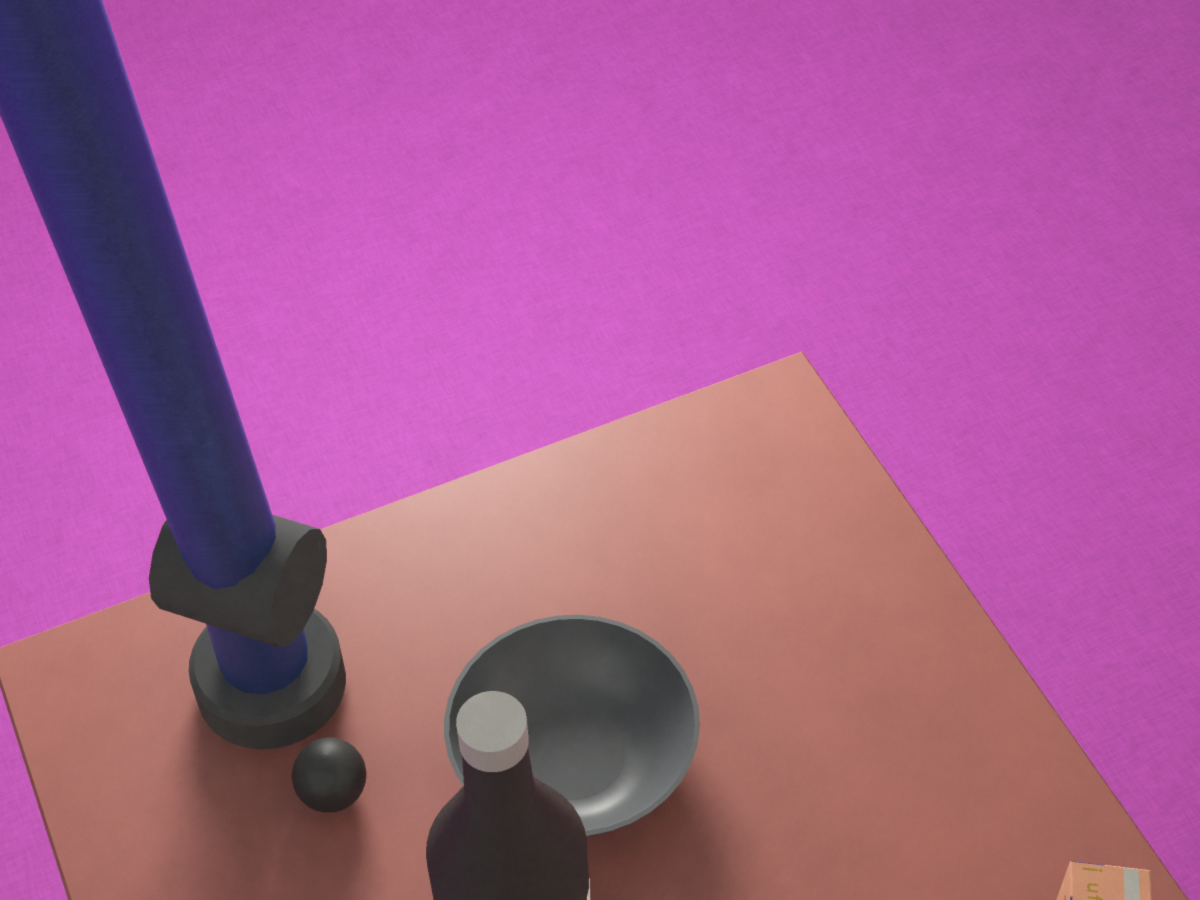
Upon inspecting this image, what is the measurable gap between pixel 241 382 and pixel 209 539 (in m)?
1.335

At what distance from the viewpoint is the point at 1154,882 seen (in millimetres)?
1125

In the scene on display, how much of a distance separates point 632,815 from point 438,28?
181.9 cm

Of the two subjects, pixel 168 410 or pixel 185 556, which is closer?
pixel 168 410

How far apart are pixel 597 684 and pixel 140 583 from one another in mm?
1096

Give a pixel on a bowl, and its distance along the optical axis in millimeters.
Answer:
(590, 713), 1196 millimeters

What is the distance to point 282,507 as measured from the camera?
88.17 inches

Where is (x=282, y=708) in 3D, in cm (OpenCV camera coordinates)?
(-18.5, 15.1, 116.7)

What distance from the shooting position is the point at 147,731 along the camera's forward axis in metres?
1.199

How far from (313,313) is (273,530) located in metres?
1.365

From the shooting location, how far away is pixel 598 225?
250.7 centimetres

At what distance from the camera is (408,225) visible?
8.245ft

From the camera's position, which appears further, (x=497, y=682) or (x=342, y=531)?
(x=342, y=531)

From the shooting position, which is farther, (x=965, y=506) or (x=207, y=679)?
(x=965, y=506)

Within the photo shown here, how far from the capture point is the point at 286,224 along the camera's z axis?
2.518 m

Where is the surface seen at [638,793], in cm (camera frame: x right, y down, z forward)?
(2.2, 19.8, 115.4)

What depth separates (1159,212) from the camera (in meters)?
2.502

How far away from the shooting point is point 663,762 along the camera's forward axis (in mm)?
1161
